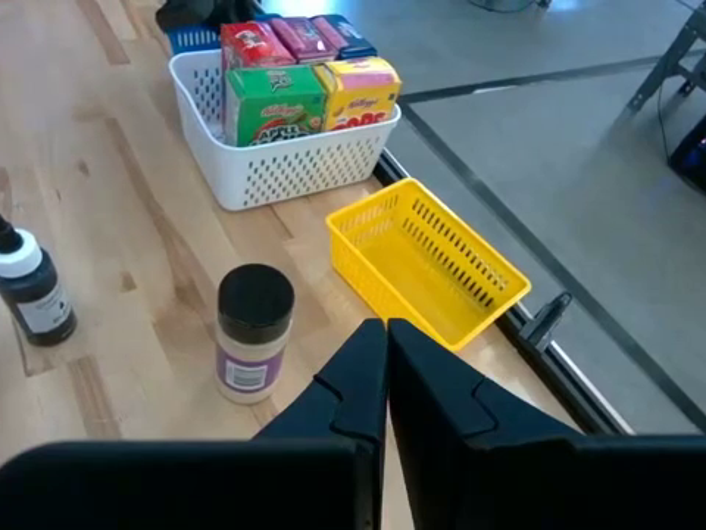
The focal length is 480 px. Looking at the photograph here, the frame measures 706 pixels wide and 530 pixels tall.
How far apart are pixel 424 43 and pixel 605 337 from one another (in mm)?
1832

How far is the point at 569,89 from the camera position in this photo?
2629 millimetres

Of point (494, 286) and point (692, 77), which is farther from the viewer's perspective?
point (692, 77)

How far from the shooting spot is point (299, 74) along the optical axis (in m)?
0.395

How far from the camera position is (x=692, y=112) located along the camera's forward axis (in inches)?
108.42

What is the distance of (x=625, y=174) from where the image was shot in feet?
7.284

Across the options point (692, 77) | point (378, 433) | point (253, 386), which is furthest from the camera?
point (692, 77)

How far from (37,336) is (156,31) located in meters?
0.461

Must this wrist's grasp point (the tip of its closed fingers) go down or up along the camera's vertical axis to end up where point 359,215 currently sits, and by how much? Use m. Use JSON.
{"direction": "up", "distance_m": 0.062}

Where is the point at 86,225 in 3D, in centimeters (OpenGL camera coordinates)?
(-23.1, 3.4, -41.2)

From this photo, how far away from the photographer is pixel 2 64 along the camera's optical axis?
51.7cm

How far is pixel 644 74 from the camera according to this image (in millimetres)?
2992

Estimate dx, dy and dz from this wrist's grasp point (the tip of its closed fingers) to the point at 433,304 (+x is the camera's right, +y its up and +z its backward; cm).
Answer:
(6.3, -1.7, -32.9)

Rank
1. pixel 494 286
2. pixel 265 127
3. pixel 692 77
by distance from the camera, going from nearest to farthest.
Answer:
pixel 265 127, pixel 494 286, pixel 692 77

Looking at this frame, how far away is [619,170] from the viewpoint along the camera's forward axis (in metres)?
2.238

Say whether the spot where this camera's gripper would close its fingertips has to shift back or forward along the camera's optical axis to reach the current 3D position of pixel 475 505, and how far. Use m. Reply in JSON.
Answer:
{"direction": "back", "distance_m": 0.054}

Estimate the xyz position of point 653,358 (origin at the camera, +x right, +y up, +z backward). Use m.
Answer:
(0.987, -0.307, -1.574)

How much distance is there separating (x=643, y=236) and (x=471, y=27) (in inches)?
65.10

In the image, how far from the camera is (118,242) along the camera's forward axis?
0.409 m

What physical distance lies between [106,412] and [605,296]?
5.706ft

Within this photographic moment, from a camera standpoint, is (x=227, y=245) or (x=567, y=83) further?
(x=567, y=83)

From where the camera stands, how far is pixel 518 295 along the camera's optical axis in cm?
38.9

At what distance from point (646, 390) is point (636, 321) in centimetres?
27.2

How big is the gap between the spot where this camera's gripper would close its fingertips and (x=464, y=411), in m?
0.044

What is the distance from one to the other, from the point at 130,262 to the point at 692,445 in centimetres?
42.1

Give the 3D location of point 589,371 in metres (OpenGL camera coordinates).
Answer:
(0.725, -0.328, -1.477)

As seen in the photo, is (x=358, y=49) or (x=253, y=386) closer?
(x=253, y=386)
